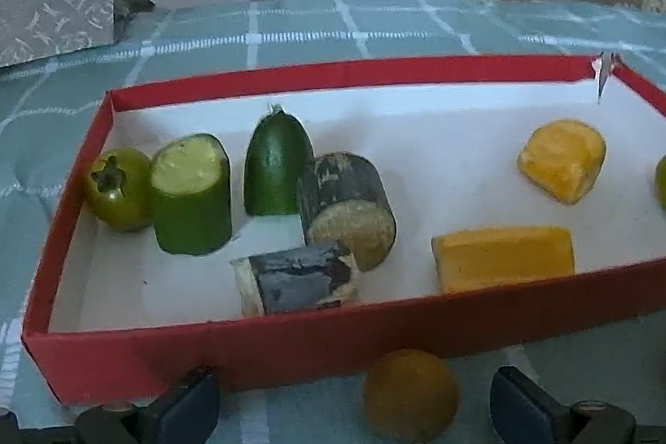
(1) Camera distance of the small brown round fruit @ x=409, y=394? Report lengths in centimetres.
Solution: Depth: 14.9 cm.
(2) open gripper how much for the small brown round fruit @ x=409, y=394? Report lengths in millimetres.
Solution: 27 mm or so.
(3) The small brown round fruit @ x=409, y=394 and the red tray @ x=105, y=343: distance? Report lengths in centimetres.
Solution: Straight line: 8.5 cm.
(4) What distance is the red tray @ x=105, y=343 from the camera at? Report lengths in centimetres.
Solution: The depth is 14.3 cm.
